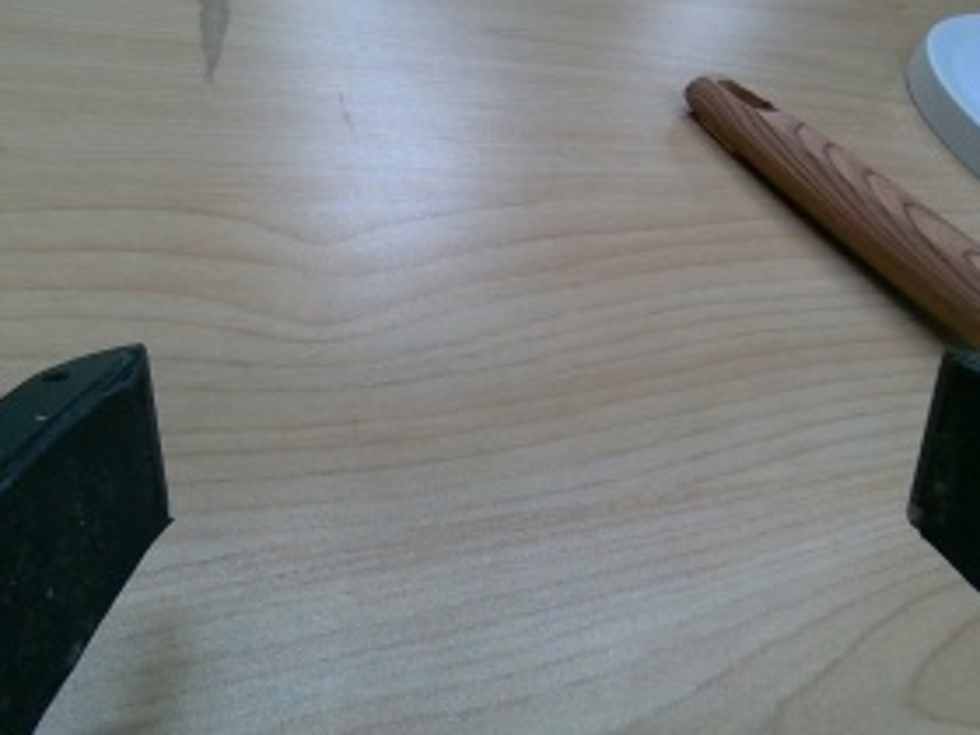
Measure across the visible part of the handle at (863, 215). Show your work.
True size ≈ 1.8 cm
Edges: (845, 239), (889, 184)
Apparent size = √((889 - 845)² + (239 - 184)²) = 70 px
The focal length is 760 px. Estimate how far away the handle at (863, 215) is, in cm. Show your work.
Distance = focal length × true size / apparent size = 760 × 1.8 / 70 = 19.5 cm
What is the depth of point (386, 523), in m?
0.128
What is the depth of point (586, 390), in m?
0.157
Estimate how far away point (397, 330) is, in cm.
15.7
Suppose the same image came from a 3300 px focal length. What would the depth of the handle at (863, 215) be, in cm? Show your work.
Distance = focal length × true size / apparent size = 3300 × 1.8 / 70 = 84.9 cm
